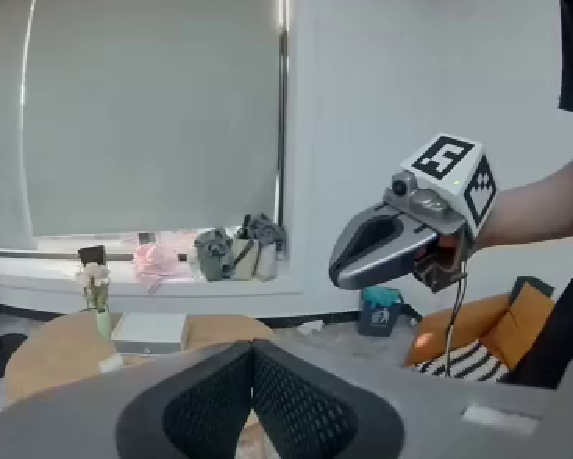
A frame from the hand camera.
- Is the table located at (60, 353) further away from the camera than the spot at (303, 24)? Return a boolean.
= false
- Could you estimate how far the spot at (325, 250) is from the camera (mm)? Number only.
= 1399
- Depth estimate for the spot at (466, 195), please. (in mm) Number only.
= 193
